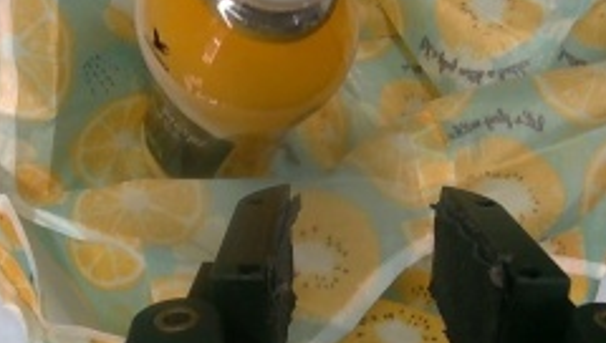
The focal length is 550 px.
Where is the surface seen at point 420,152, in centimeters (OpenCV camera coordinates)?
(4.4, -0.7, 20.4)

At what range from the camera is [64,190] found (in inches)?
8.62

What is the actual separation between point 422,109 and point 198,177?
92 mm

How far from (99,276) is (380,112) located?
14.5 cm

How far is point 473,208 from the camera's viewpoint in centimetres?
9.5

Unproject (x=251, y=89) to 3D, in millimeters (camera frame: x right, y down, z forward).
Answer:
(-13, -20, 137)

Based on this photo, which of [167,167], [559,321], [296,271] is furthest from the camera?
[167,167]

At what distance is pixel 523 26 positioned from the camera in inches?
9.27

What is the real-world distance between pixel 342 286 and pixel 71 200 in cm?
10.7

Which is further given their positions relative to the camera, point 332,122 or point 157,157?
point 332,122

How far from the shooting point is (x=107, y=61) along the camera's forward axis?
21.5 cm

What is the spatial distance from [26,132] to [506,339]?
189 millimetres

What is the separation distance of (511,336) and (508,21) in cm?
19.4

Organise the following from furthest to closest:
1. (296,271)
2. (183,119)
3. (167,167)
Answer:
(167,167) > (296,271) > (183,119)

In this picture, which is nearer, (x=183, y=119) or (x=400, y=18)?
(x=183, y=119)

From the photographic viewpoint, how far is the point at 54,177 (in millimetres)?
220

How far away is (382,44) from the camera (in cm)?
28.2

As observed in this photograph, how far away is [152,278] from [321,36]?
93mm

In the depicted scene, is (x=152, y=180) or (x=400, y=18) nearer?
(x=152, y=180)

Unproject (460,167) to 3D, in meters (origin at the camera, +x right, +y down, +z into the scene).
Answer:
(0.059, -0.001, 0.206)

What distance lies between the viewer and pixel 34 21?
7.48 inches

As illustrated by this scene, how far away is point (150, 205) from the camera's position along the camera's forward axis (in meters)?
0.196

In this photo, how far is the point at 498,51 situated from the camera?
234 mm
